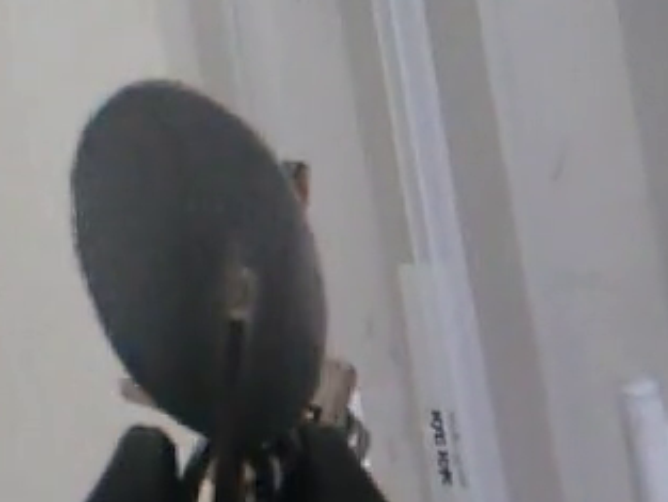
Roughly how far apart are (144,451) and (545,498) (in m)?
0.205

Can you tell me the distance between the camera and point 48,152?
8.38 inches

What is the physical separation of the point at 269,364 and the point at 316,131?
14.9 cm

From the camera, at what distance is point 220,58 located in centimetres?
24.1

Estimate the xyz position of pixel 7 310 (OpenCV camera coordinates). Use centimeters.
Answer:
(-6.5, 1.2, 20.5)

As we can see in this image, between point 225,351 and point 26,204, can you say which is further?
point 26,204

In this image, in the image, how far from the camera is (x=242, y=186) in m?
0.109

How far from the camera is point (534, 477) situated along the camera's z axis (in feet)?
0.951

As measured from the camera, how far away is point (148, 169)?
10.9 centimetres

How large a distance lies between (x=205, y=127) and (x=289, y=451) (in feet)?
0.114

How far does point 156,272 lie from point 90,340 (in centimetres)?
11.5

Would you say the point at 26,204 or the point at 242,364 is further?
the point at 26,204

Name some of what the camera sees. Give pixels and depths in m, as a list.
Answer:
- grey metal keys (199,291): 0.106 m

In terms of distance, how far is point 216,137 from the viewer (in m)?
0.110

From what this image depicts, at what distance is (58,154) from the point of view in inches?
8.45

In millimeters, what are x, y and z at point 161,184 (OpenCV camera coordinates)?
(-18, -7, 108)

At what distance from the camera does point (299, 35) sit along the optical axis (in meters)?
0.249
